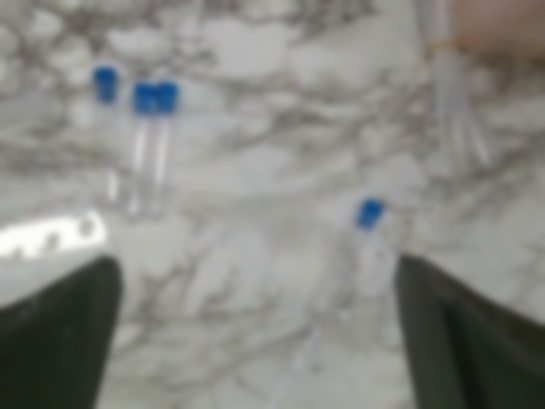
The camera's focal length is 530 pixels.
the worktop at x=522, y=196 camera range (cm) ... 38
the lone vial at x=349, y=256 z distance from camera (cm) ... 34
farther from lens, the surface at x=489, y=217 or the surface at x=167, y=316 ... surface at x=489, y=217
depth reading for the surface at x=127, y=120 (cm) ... 32
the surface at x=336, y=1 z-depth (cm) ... 36
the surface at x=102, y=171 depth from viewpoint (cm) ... 32
